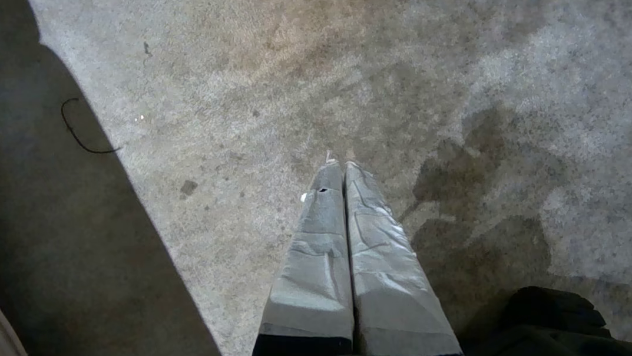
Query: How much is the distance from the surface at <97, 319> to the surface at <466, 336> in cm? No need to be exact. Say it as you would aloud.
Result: fifty-four centimetres
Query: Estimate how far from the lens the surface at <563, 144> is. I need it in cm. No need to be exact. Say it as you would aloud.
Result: fifty-four centimetres
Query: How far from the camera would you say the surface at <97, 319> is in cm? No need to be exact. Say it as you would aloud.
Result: fifty-four centimetres
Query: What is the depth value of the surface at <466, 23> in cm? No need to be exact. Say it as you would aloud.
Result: fifty-two centimetres
